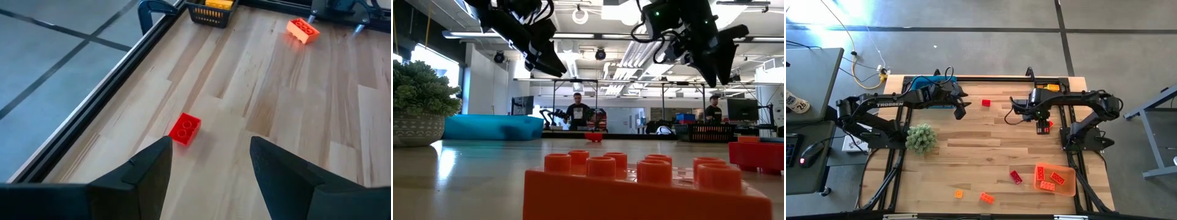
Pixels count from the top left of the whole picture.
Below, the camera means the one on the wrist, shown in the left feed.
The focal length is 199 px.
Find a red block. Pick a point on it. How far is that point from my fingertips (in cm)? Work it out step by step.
Where the fingertips would meet: pixel (215, 146), depth ≈ 11.0 cm
Red block: pixel (184, 129), depth ≈ 29.3 cm
Ahead = object depth - fingertip depth = 29.3 - 11.0 = 18.3 cm
Right of the fingertips ≈ -2.8 cm
Down from the fingertips ≈ 0.6 cm
Distance = √(ahead² + right² + down²) = √(18.3² + (-2.8)² + 0.6²) = 18.5 cm
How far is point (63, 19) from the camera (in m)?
2.17
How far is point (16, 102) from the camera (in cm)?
147.9
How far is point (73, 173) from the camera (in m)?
0.28
